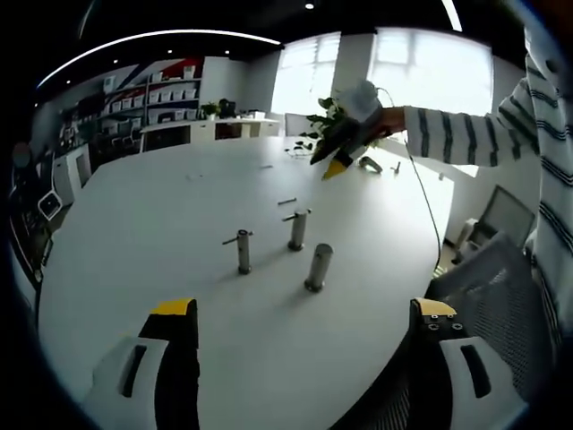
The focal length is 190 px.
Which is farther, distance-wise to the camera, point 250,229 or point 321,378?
point 250,229

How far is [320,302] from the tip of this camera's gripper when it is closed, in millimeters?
114

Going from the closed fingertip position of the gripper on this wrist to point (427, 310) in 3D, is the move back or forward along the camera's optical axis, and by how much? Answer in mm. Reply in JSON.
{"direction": "back", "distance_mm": 36}

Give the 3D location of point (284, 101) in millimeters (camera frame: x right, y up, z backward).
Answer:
(-343, 2540, -3536)

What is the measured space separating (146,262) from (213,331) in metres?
0.154

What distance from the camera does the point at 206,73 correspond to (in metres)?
3.483

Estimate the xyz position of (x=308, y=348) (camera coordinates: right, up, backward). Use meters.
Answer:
(0.009, -0.134, -0.164)

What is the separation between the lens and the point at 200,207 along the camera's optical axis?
0.356m

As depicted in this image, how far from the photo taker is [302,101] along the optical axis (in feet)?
10.531

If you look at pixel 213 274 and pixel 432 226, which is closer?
pixel 213 274

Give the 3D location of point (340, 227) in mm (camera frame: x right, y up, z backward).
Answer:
(80, -17, -371)

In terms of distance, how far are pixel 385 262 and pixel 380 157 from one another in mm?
1242

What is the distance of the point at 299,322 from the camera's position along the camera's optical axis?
0.190m

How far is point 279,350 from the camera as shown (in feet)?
0.518

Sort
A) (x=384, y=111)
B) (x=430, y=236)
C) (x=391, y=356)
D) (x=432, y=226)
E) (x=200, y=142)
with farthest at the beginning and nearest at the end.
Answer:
(x=200, y=142), (x=432, y=226), (x=430, y=236), (x=384, y=111), (x=391, y=356)

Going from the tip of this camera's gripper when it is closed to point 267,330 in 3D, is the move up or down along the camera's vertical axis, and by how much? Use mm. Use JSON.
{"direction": "down", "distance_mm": 60}

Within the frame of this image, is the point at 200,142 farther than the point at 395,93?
No

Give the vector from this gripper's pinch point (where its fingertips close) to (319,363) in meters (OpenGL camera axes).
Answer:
(0.016, -0.086, -0.035)

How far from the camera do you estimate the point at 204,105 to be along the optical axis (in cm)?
255.1

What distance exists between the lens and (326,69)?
257.9cm

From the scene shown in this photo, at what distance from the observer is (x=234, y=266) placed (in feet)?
0.804

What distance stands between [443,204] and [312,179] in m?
0.588

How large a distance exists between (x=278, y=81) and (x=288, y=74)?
34.7 centimetres

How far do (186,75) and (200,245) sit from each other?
536.5cm

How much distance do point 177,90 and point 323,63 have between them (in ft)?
11.632

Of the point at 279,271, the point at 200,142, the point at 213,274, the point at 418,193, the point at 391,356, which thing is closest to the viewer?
the point at 391,356

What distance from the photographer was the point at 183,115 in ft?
11.823
